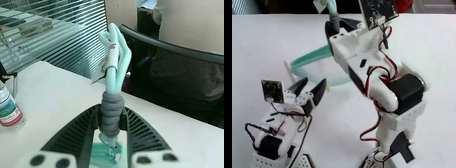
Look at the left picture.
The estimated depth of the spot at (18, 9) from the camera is 66.5 centimetres.
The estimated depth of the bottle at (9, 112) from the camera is 42.2 centimetres.
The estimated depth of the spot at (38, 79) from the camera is 66.6 centimetres.
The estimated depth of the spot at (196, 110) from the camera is 69.0 centimetres.
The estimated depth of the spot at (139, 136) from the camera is 9.7 centimetres.
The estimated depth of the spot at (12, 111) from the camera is 43.1 centimetres.
